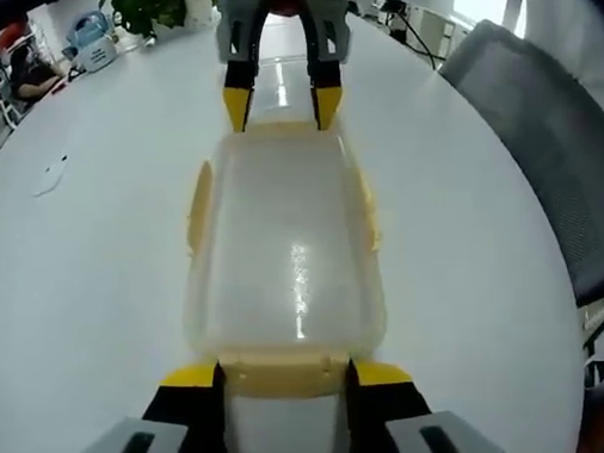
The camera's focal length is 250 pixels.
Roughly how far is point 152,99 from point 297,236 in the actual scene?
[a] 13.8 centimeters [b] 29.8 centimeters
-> [b]
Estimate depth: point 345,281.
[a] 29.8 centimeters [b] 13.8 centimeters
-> [b]
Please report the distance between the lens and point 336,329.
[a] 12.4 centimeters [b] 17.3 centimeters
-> [a]
